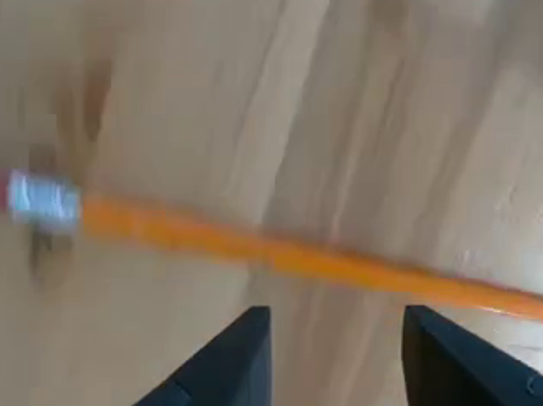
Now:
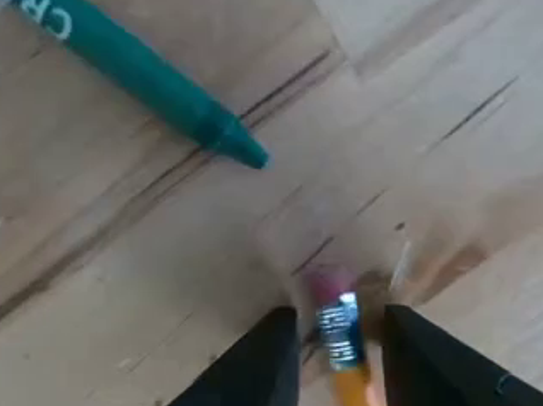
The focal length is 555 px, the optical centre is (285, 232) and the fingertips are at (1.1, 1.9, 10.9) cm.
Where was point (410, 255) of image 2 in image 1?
[53, 120]
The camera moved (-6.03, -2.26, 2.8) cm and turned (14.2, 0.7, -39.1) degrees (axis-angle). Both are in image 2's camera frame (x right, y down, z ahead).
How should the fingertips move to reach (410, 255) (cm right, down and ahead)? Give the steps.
Same point in image 1: (53, 120)
Lens distortion: small
Corrected for the turn = (53, 120) rotated by (-14.2, -0.7, 39.1) degrees = (130, 131)
Shift in x = 130 - 410 = -280 px
Pixels from centre = 130 - 285 = -155 px
Depth = (focal length · move right - pixels from centre · move ahead) / shift = (555 · (-6.03) - (-155) · 2.8) / (-280) = (-3346.65 - (-434)) / (-280) = -2912.65 / (-280) = 10.4 cm
Right of the camera = (x - centre x) · depth / focal length = (410 - 285) · 10.4 / 555 = 2.3 cm
Down from the camera = (y - centre y) · depth / focal length = (255 - 232) · 10.4 / 555 = 0.4 cm
From the fingertips = (right, down, depth) - fingertips = (2.3, 0.4, 10.4) - (1.1, 1.9, 10.9) = (1.2, -1.5, -0.5) cm
Between the fingers? maybe
